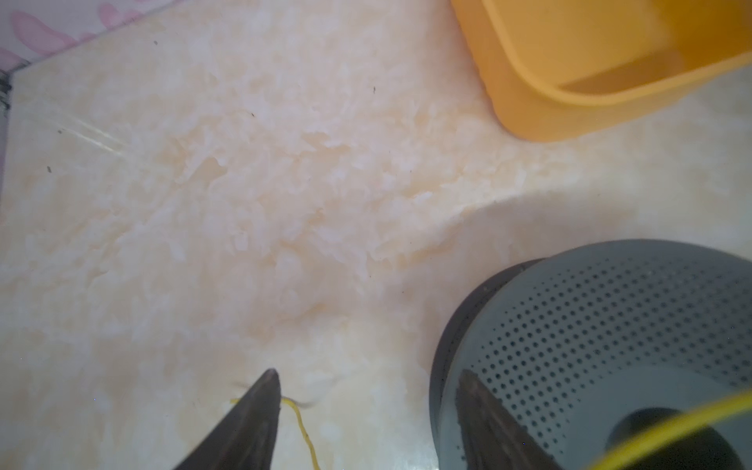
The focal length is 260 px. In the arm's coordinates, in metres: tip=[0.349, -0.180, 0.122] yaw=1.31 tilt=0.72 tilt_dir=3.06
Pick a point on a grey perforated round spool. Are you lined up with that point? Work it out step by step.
Grey perforated round spool: pixel (620, 314)
Spot straight below the gripper: (387, 342)
Offset right in the picture ≈ 0.119 m
Offset up in the picture ≈ 0.021 m
Picture right, in the arm's axes = (cos(yaw), sin(yaw)) = (cos(1.31), sin(1.31)) = (0.258, 0.966)
Picture up, in the arm's axes = (-sin(yaw), cos(yaw)) = (-0.966, 0.258)
Move = offset right × picture right + offset up × picture up = 0.119 × (0.258, 0.966) + 0.021 × (-0.966, 0.258) = (0.010, 0.120) m
Goal = tip + move = (0.349, -0.180) + (0.010, 0.120) = (0.359, -0.060) m
Distance to move = √(0.010² + 0.120²) = 0.120 m
Lined up (within 0.02 m)? 0.120 ≥ 0.02, so no
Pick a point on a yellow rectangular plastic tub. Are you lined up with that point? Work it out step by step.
Yellow rectangular plastic tub: pixel (583, 64)
Spot straight below the gripper: (387, 342)
Offset right in the picture ≈ 0.169 m
Offset up in the picture ≈ 0.204 m
Picture right, in the arm's axes = (cos(yaw), sin(yaw)) = (cos(1.31), sin(1.31)) = (0.258, 0.966)
Picture up, in the arm's axes = (-sin(yaw), cos(yaw)) = (-0.966, 0.258)
Move = offset right × picture right + offset up × picture up = 0.169 × (0.258, 0.966) + 0.204 × (-0.966, 0.258) = (-0.153, 0.216) m
Goal = tip + move = (0.349, -0.180) + (-0.153, 0.216) = (0.196, 0.036) m
Distance to move = √((-0.153)² + 0.216²) = 0.265 m
Lined up (within 0.02 m)? 0.265 ≥ 0.02, so no
